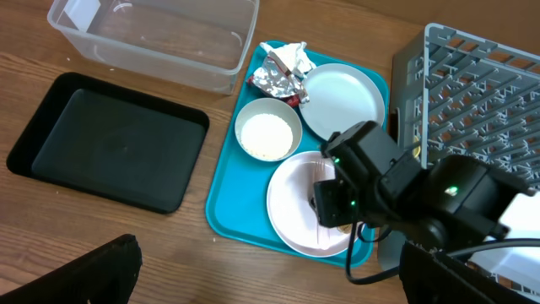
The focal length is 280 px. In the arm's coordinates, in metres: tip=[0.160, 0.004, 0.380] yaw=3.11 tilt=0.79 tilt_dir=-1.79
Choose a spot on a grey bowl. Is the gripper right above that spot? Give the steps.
Grey bowl: at (263, 105)
Spot straight below the gripper: (226, 243)
Gap right in the image ≈ 0.054 m
Gap up in the image ≈ 0.246 m
Image right, in the arm's axes = (cos(yaw), sin(yaw)) = (cos(3.11), sin(3.11)) = (-1.000, 0.032)
Image up, in the arm's axes = (-sin(yaw), cos(yaw)) = (-0.032, -1.000)
Move = gap right * image right + gap up * image up = 0.054 * (-1.000, 0.032) + 0.246 * (-0.032, -1.000) = (-0.062, -0.244) m
Target = tip + move = (0.160, 0.004) + (-0.062, -0.244) = (0.098, -0.240) m
Length of the move = sqrt((-0.062)^2 + (-0.244)^2) = 0.252 m
Lined up (within 0.02 m)? 0.252 >= 0.02, so no
